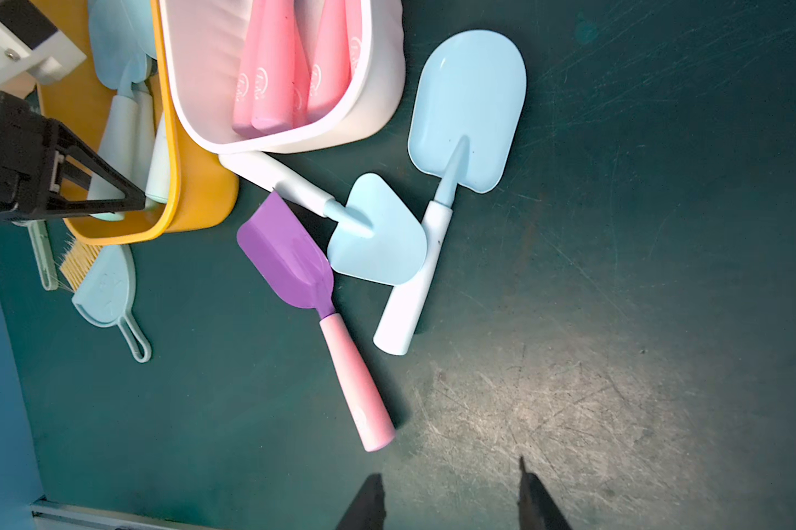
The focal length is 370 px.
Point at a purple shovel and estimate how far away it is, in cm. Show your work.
Pixel: (280, 249)
Opposite edges: (257, 210), (395, 433)
Size in pixels = sqrt((395 - 257)**2 + (433 - 210)**2) = 262 px
True size ~ 19.8 cm
Distance from the camera = focal length * true size / size in pixels = 370 * 19.8 / 262 = 28.0 cm
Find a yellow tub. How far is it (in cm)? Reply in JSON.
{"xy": [76, 101], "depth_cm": 33.7}
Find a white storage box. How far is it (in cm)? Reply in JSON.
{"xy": [204, 7], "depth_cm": 26.9}
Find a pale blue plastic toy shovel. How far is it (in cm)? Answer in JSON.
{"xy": [474, 76], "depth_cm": 23.1}
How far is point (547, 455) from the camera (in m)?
0.25
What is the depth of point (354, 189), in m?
0.28
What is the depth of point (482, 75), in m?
0.23
